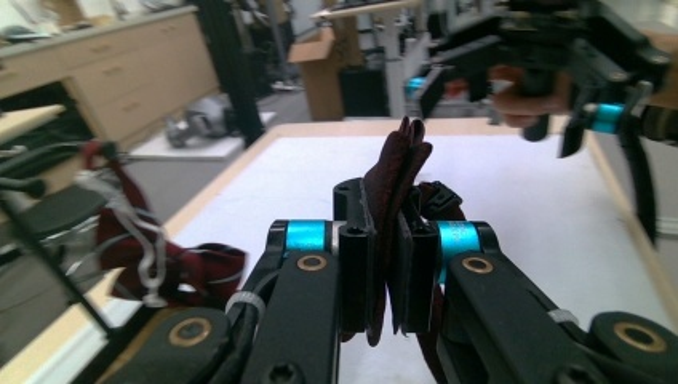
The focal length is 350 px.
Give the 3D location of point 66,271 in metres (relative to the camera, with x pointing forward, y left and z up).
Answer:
(0.255, 0.202, -0.059)

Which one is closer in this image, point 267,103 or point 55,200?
point 55,200

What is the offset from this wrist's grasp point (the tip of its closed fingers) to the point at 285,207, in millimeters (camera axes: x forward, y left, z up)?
(357, 82, -13)

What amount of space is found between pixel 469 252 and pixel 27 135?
2.746 metres

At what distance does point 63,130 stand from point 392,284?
2822mm

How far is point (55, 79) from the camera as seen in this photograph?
2159mm

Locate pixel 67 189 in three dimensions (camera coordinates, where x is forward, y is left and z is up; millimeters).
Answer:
(1194, 941, 8)

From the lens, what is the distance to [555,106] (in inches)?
10.23

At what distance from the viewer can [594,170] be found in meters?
0.424

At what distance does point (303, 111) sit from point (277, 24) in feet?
4.151

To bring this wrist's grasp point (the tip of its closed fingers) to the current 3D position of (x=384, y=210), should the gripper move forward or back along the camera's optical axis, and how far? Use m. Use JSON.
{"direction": "back", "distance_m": 0.022}

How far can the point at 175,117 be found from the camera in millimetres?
2927

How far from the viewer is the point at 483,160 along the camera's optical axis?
1.585 feet

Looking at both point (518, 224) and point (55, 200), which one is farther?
point (55, 200)

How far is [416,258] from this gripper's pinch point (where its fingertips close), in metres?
0.036

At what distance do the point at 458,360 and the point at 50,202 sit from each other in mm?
1452

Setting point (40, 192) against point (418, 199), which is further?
point (40, 192)

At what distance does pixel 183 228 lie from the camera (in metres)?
0.472

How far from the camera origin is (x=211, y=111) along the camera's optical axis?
2311mm

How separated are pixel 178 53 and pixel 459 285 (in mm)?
3463

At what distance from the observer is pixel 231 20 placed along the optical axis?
4.217 feet

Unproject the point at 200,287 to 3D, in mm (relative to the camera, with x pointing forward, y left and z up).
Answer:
(280, 112, -77)

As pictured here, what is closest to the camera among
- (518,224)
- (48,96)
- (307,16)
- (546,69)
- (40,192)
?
(40,192)

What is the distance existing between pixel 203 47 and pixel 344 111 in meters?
1.809

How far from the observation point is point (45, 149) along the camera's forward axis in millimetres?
234

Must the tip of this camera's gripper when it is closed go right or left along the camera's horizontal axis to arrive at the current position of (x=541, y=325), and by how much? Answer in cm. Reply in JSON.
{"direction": "right", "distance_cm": 2.1}

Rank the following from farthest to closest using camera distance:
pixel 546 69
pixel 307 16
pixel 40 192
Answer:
pixel 307 16, pixel 546 69, pixel 40 192
